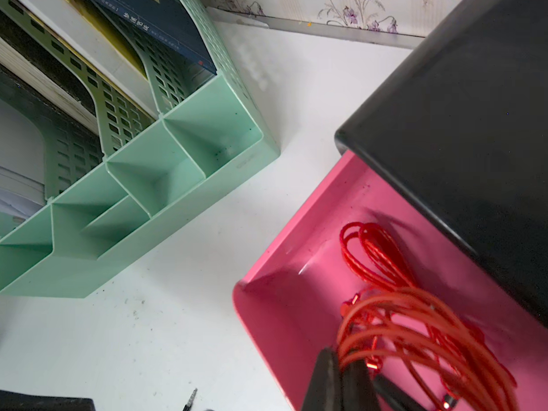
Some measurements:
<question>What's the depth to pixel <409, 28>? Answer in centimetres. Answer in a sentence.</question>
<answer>Pixel <409, 28> has a depth from the camera of 35.1 centimetres.</answer>
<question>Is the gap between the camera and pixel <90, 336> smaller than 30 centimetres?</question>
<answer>No.</answer>
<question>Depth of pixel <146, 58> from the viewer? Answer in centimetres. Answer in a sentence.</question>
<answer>Pixel <146, 58> has a depth from the camera of 41.2 centimetres.</answer>
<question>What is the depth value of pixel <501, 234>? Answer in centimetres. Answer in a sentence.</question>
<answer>From the lens, pixel <501, 234> is about 9.2 centimetres away.</answer>
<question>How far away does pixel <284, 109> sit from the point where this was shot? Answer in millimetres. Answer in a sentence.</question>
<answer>The distance from the camera to pixel <284, 109> is 395 millimetres.</answer>
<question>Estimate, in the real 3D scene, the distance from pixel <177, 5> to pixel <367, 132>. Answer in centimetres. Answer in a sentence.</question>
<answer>As the crow flies, pixel <177, 5> to pixel <367, 132> is 46.0 centimetres.</answer>
